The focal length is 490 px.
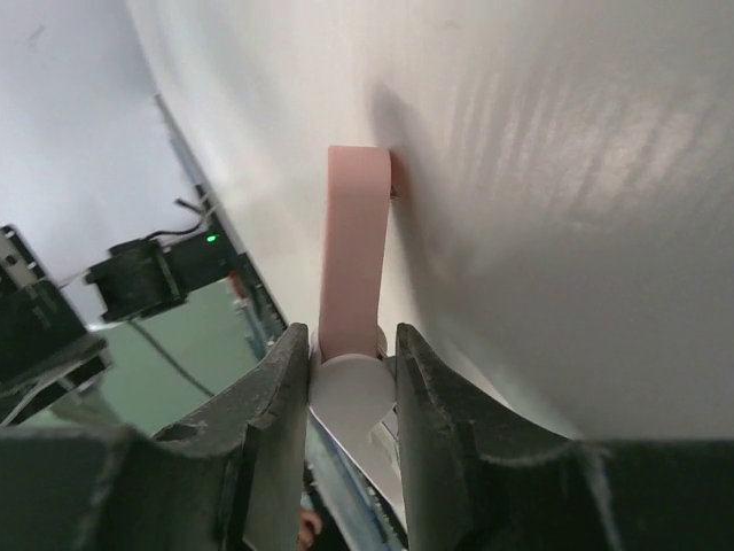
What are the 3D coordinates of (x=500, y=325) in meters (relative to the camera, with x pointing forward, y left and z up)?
(0.115, -0.031, -0.012)

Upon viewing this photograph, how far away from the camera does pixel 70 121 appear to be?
69.7 centimetres

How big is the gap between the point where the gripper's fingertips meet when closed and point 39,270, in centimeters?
22.3

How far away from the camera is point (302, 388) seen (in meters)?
0.099

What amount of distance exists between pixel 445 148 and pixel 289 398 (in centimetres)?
6.0

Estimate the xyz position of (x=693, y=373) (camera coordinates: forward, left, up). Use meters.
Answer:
(0.072, -0.047, -0.014)

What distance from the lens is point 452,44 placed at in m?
0.090

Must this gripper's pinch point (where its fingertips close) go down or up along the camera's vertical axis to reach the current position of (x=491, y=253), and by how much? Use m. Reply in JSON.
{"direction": "up", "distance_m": 0.022}

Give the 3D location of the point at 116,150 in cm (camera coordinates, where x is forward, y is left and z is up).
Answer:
(76.3, 39.3, 19.5)

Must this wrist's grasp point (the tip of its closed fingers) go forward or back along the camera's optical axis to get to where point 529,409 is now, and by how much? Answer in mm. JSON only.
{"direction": "back", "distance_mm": 30}

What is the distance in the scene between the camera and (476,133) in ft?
0.309

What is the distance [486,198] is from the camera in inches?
3.92

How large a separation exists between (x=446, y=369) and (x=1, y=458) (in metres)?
0.084

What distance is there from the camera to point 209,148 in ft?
1.443

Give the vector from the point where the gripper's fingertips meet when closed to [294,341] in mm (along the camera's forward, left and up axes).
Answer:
(-27, 14, 1)

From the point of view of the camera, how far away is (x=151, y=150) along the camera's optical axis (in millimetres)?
796

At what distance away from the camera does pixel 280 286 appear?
40.2 centimetres

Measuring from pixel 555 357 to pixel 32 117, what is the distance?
2.600ft

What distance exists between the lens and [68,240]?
32.45 inches

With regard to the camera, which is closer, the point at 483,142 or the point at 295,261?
the point at 483,142

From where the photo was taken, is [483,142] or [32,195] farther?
[32,195]

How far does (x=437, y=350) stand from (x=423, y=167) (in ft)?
0.207

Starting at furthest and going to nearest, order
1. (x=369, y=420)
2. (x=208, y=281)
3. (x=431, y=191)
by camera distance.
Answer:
(x=208, y=281) → (x=369, y=420) → (x=431, y=191)

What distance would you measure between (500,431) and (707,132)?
0.047 metres

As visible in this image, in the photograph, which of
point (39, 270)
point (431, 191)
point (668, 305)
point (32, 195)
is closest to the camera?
point (668, 305)

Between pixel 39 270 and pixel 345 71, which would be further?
pixel 39 270
